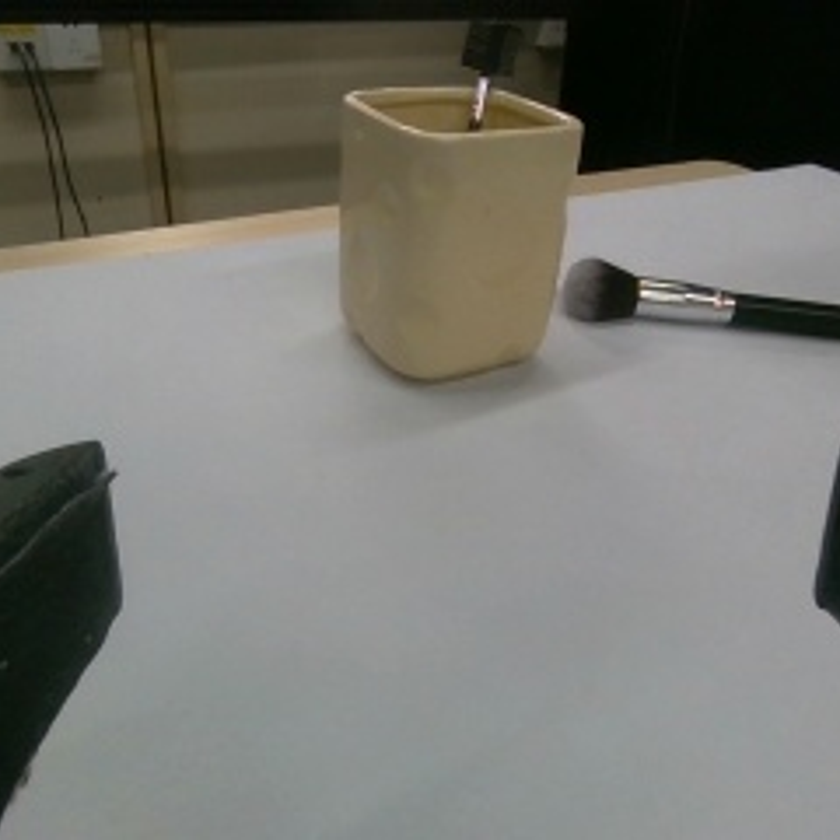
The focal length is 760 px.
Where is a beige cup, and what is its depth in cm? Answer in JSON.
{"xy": [449, 190], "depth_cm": 28.4}
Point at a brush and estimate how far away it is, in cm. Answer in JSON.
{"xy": [607, 295], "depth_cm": 39.3}
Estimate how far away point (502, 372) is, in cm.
35.2
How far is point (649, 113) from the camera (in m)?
1.48
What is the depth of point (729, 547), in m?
0.26
